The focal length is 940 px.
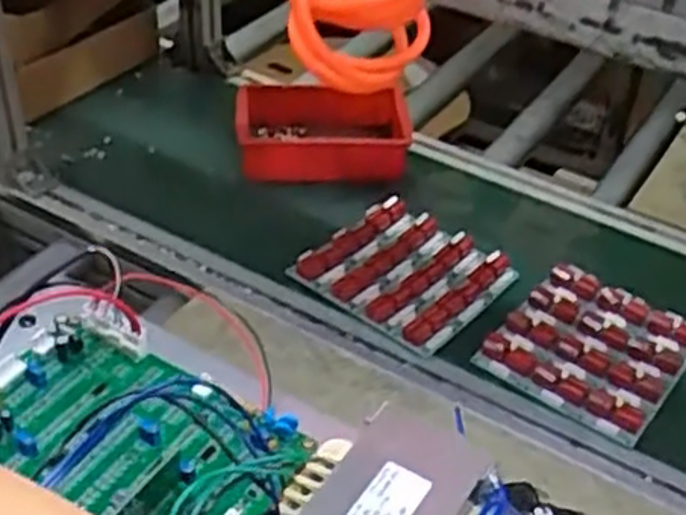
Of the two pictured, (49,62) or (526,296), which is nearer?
(526,296)

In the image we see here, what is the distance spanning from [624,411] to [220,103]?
64.7 cm

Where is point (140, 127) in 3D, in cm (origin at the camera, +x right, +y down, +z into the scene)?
(-25.3, -16.2, 118.8)

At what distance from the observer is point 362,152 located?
1.12 m

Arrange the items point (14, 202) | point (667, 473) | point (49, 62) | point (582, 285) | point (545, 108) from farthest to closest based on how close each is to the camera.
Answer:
point (545, 108), point (49, 62), point (14, 202), point (582, 285), point (667, 473)

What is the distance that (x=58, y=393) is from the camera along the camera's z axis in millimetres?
480

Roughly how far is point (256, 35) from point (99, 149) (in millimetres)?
453

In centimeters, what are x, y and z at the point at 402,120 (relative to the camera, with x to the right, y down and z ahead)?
(7.7, -17.7, 121.9)

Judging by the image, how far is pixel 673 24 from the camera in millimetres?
598

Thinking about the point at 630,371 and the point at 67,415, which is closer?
the point at 67,415

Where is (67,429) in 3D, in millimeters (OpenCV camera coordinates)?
(-135, 84, 467)

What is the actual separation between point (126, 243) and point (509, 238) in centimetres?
41.7

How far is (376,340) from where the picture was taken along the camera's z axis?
89.7 centimetres

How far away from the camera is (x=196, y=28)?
1328 millimetres

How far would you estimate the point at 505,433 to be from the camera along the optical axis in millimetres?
826

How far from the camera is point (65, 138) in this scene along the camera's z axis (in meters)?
1.16

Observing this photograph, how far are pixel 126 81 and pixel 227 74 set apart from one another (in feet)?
0.46

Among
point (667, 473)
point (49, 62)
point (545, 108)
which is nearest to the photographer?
point (667, 473)

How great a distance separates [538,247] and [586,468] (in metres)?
0.30

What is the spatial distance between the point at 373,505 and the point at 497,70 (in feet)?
5.48

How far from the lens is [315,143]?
109.9 cm

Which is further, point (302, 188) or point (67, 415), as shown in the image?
point (302, 188)

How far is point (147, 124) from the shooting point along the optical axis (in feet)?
3.90
